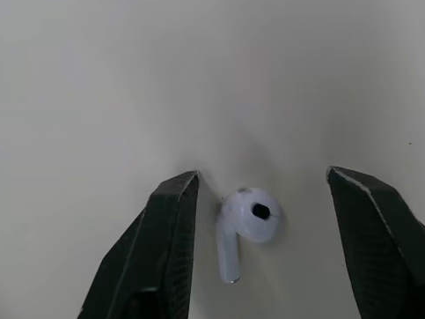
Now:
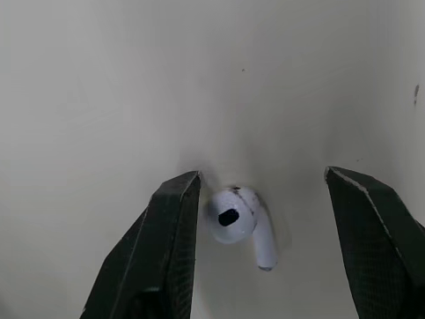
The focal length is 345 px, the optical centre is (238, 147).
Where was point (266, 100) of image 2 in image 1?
[238, 191]
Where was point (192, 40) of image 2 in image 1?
[162, 141]
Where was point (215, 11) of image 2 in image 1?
[181, 112]
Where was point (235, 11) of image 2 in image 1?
[201, 112]
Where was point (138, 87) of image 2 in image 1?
[113, 189]
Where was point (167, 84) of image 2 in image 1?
[141, 183]
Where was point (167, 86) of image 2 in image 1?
[141, 186]
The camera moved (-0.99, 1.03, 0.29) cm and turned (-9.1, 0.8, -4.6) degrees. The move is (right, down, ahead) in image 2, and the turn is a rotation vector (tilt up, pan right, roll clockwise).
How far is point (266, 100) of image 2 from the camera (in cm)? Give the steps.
Match in image 1: (238, 191)
Lens distortion: small
Without the rotation = (238, 191) rotated by (9.1, -0.8, 4.6) degrees = (232, 136)
Disparity in y = 136 - 100 = 36 px
Pixels from centre = 136 - 147 = -11 px
Depth = (focal length * move down - pixels from centre * move ahead) / disparity = (345 * 1.03 - (-11) * 0.29) / 36 = (355.35 - (-3.19)) / 36 = 358.54 / 36 = 10.0 cm
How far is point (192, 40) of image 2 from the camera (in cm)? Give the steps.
Match in image 1: (162, 141)
Lens distortion: small
Without the rotation = (162, 141) rotated by (9.1, -0.8, 4.6) degrees = (159, 79)
Disparity in y = 79 - 40 = 39 px
Pixels from centre = 79 - 147 = -68 px
Depth = (focal length * move down - pixels from centre * move ahead) / disparity = (345 * 1.03 - (-68) * 0.29) / 39 = (355.35 - (-19.72)) / 39 = 375.07 / 39 = 9.6 cm
